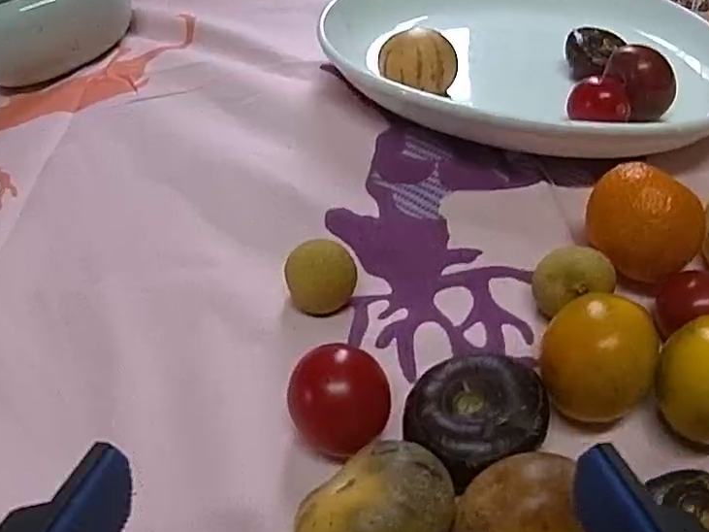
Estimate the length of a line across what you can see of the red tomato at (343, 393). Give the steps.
Physical size ≈ 2.9 cm
Edge pixels: (297, 428), (380, 367)
Size in the image = √((380 − 297)² + (428 − 367)²) = 103 px
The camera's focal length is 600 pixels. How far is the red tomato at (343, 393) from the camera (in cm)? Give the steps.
Depth = focal length × physical size ÷ size in the image = 600 × 2.9 ÷ 103 = 16.9 cm
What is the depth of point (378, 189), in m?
0.256
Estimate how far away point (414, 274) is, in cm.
22.3
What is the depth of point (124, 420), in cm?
18.5
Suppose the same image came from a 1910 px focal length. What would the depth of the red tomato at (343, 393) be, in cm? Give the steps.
Depth = focal length × physical size ÷ size in the image = 1910 × 2.9 ÷ 103 = 53.8 cm
